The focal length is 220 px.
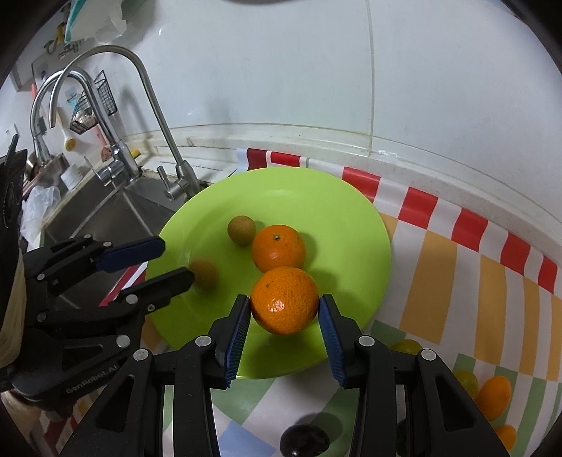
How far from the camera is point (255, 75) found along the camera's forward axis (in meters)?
0.199

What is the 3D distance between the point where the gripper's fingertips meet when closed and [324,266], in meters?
0.052

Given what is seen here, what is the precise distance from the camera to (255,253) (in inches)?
6.19

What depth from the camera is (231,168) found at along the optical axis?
11.90 inches

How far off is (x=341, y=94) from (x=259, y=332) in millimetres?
224

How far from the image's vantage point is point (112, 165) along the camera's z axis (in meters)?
0.346

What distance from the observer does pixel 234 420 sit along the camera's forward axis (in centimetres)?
10.5

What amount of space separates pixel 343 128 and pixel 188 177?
8.09 inches

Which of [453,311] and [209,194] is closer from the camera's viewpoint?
[453,311]

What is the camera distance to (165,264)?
7.11 inches

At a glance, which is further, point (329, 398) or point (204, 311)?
point (204, 311)

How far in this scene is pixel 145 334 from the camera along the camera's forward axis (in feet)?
0.499

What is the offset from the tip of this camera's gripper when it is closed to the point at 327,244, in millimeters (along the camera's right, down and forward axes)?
(35, -34, 51)

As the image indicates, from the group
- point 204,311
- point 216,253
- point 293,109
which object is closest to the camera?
point 204,311

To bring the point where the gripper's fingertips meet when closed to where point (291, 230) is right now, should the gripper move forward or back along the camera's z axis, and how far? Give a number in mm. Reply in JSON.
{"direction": "forward", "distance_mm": 30}

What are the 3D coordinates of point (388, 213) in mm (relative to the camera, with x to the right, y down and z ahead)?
(106, -29, 203)

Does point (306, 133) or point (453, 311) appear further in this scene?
point (306, 133)

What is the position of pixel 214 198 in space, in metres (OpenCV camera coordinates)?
(-0.078, -0.048, 0.232)

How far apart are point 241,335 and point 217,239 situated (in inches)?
5.17

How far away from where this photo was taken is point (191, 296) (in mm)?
164

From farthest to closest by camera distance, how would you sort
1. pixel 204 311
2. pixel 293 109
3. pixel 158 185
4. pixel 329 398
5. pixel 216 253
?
1. pixel 158 185
2. pixel 293 109
3. pixel 216 253
4. pixel 204 311
5. pixel 329 398

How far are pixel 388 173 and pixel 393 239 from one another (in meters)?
0.070

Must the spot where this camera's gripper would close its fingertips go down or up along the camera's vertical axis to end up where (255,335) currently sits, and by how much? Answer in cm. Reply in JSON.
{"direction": "down", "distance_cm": 2.7}

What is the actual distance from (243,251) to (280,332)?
9.7 cm

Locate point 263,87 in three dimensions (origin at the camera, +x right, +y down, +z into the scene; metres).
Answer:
(-0.025, -0.183, 0.209)

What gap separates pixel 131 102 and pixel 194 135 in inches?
10.37

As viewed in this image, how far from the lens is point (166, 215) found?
289mm
